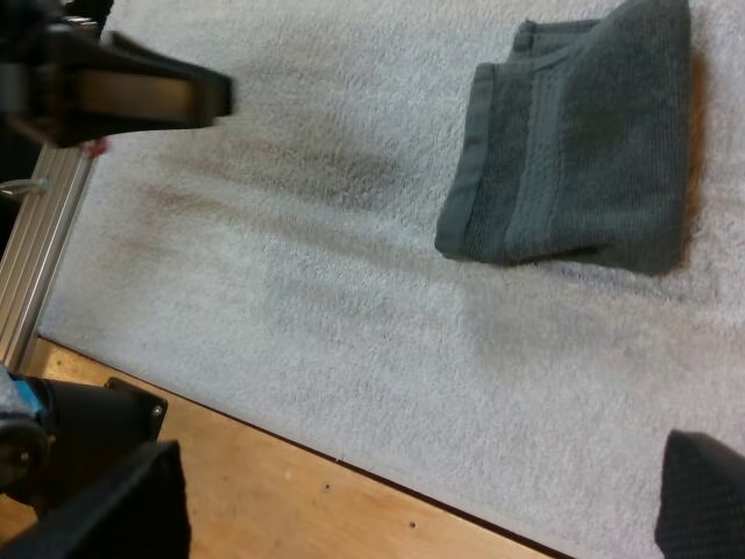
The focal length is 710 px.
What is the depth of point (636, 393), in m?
0.385
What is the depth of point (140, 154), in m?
0.683
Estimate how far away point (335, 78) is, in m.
0.559
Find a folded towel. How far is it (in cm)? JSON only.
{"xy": [582, 153], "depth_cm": 39.9}
